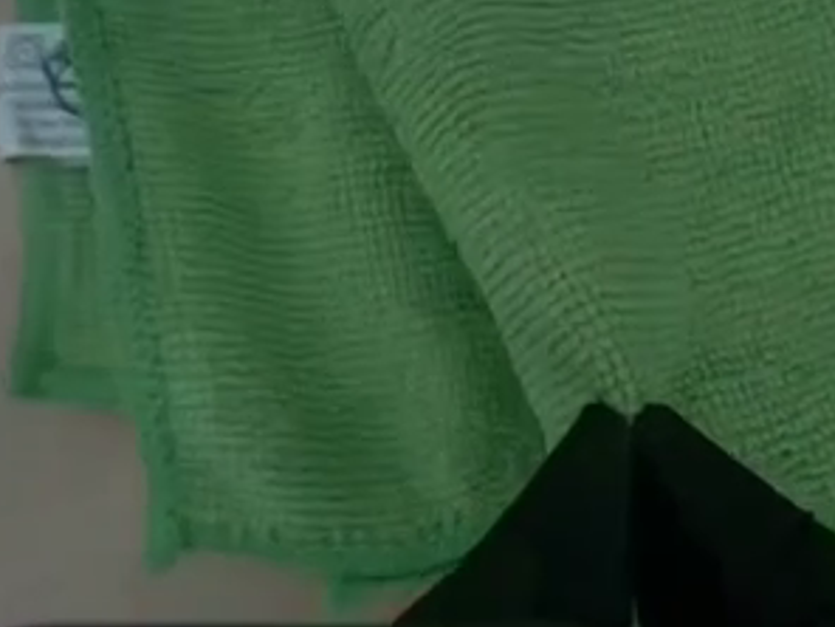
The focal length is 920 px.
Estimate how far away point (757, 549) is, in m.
0.07
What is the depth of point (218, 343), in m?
0.12
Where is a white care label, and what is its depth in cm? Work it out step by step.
Pixel: (43, 134)
Endpoints: (42, 24), (42, 156)
Apparent span = 156 - 24 = 132 px
Actual span ~ 1.9 cm
Distance from the camera = focal length * actual span / apparent span = 920 * 1.9 / 132 = 13.2 cm
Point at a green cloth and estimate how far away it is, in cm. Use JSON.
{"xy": [531, 162], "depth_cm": 12.2}
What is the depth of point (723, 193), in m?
0.13
